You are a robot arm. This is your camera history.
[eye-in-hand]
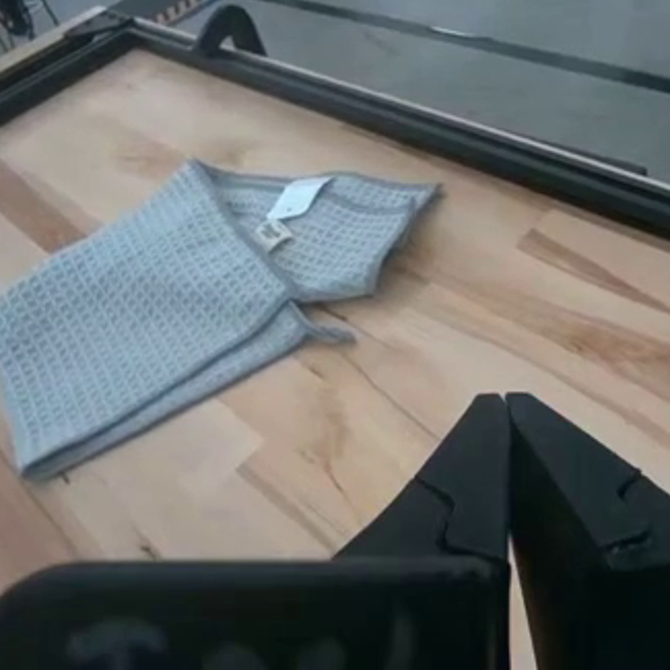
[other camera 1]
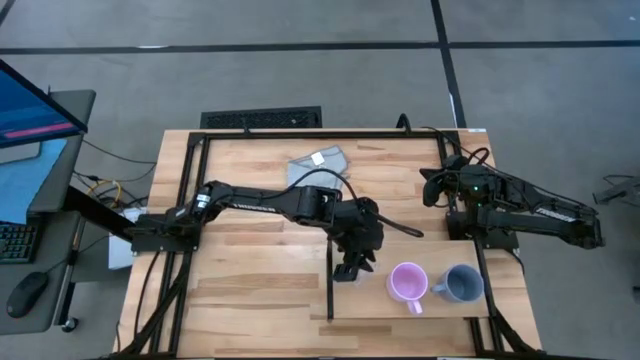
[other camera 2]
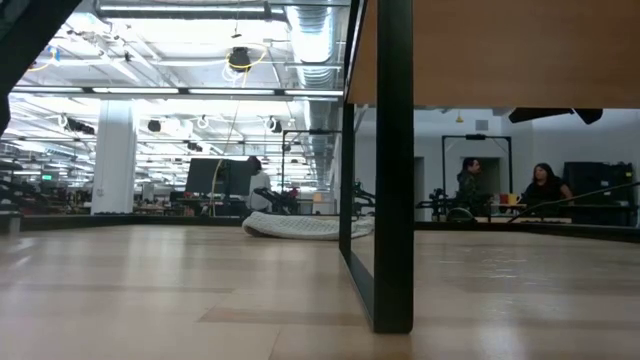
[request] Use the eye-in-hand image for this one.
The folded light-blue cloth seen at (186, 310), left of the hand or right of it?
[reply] left
